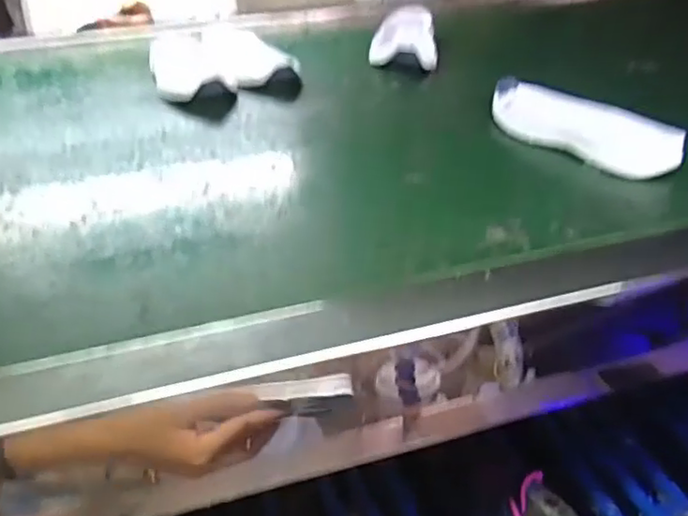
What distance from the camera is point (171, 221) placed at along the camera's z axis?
17.21 inches

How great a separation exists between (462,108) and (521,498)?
0.378 meters

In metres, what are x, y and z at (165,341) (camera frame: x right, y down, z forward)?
(-0.091, 0.043, 0.316)

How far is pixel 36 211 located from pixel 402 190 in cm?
26.8

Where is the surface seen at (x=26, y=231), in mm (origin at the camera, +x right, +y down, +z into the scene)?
(-219, -17, 436)

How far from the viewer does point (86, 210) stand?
0.457 meters

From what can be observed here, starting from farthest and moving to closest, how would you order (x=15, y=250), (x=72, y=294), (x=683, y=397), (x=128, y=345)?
(x=683, y=397) > (x=15, y=250) > (x=72, y=294) > (x=128, y=345)

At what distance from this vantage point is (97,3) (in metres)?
1.288

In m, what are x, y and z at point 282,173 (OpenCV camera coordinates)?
(-0.048, -0.064, 0.502)

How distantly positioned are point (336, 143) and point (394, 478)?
1.288 feet

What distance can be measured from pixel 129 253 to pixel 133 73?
39.1 cm

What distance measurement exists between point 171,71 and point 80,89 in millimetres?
100

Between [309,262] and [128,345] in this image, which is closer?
[128,345]

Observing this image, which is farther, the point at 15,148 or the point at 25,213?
the point at 15,148

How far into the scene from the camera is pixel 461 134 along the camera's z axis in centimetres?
56.2

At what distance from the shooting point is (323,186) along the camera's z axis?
48.0 centimetres

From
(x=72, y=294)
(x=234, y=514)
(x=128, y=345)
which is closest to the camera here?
(x=128, y=345)

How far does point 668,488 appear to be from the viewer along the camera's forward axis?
2.265 feet

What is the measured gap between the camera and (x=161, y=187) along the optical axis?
482 millimetres

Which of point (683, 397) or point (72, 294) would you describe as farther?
point (683, 397)

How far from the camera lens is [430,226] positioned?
0.431 metres

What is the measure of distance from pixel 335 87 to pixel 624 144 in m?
0.291

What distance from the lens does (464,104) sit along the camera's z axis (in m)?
0.635
